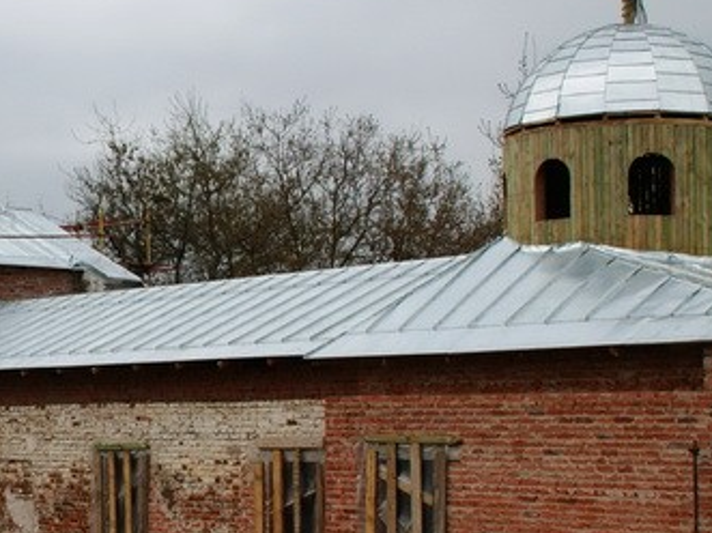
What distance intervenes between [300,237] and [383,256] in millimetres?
2211

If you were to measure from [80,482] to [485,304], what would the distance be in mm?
6566

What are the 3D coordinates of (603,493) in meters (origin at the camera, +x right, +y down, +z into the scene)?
(2.11, 1.95, 15.17)

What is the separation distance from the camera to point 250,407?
18.7 metres

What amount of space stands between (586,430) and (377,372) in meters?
2.46

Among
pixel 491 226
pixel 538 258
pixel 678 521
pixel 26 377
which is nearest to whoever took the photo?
pixel 678 521

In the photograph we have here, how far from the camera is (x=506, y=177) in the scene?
19491mm

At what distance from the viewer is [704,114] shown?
1875cm

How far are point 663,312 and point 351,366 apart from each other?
11.4ft

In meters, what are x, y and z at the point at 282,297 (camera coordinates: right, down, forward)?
(-0.89, 0.38, 20.74)

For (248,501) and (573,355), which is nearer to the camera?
(573,355)

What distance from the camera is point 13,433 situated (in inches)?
872

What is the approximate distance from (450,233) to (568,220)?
23964 mm

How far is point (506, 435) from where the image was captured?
52.1 feet

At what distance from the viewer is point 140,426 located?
20142 mm

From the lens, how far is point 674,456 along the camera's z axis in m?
14.8

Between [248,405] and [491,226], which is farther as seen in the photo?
[491,226]

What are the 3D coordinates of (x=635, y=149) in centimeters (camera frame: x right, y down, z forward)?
(295, -125, 1858)

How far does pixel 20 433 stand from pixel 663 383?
1003cm

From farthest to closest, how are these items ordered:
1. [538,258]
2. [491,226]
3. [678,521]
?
[491,226] → [538,258] → [678,521]

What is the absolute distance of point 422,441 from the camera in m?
16.5

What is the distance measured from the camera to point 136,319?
22048 millimetres

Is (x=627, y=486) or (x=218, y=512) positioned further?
(x=218, y=512)
